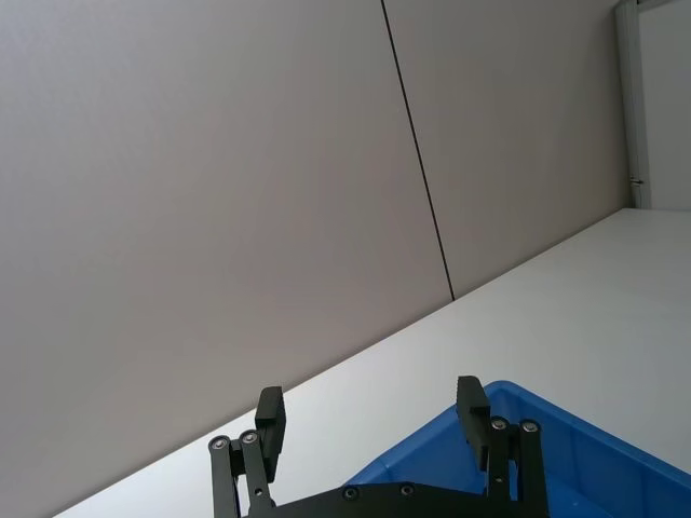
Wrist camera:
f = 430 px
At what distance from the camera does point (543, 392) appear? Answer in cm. 42.3 cm
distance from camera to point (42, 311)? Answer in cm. 41.1 cm
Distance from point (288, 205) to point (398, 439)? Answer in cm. 28.5 cm
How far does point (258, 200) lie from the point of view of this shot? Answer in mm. 494 mm
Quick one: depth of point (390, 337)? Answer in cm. 60.3 cm
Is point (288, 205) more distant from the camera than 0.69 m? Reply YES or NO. NO
